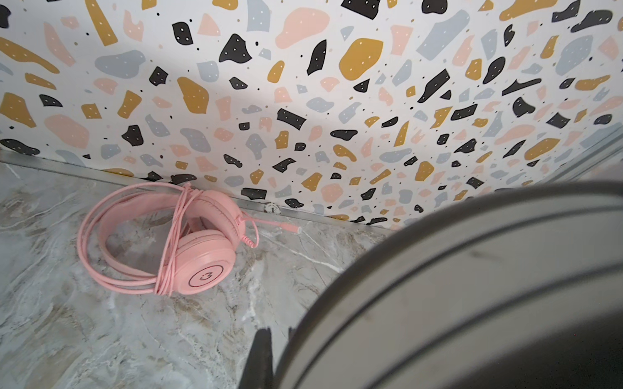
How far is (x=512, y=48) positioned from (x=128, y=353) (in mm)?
689

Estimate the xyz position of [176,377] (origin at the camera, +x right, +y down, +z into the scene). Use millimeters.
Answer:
(-178, 223, 353)

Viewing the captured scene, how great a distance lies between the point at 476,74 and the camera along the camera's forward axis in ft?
1.597

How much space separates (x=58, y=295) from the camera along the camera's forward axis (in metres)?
0.331

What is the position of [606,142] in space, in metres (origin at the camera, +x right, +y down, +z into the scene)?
(0.634, -0.108, 0.673)

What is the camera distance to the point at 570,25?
0.456 metres

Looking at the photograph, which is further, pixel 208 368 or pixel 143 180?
pixel 143 180

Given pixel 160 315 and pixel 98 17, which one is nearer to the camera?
pixel 98 17

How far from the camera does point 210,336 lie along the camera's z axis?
401mm

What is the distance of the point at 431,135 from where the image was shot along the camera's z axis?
22.66 inches

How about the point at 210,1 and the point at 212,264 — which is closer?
the point at 210,1

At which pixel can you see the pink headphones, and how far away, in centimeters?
(201, 254), 35.9 centimeters

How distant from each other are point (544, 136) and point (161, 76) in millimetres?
745

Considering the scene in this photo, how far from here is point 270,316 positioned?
465mm

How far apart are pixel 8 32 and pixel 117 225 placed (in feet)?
0.863

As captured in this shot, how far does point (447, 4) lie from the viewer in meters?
0.392

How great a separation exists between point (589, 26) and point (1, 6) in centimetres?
78.5

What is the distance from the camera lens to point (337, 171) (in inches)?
23.70
